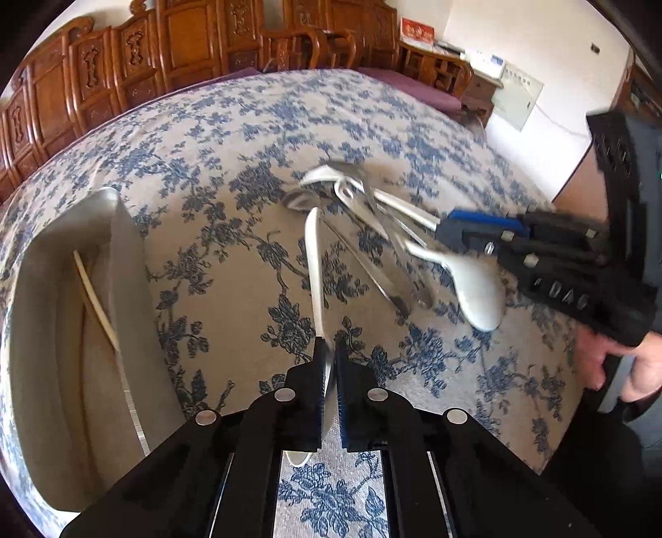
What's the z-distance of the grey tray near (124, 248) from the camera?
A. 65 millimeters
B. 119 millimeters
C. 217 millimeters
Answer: B
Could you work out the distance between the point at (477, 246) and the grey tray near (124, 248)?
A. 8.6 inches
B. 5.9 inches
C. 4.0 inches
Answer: A
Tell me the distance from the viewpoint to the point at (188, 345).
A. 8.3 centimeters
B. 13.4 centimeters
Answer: B
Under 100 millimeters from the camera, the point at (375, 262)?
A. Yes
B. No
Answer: B
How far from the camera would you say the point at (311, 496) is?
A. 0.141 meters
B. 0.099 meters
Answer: B
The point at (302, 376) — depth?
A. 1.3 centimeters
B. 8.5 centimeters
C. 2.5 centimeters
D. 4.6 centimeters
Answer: B
